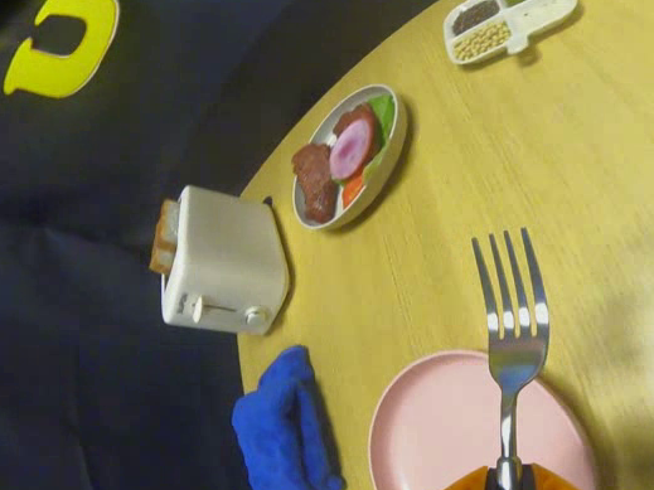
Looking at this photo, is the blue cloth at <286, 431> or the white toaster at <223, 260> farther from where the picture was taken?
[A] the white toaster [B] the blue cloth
A
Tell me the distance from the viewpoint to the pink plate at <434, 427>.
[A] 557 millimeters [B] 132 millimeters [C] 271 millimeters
C
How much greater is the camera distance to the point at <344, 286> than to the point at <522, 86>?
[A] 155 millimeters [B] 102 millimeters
B
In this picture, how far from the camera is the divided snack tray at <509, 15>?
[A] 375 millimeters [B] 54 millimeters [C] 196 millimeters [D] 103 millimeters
A
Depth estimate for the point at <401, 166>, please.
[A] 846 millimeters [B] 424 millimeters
B
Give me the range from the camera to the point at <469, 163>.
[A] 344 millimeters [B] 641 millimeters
A
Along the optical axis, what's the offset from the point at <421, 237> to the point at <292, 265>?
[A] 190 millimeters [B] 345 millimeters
A
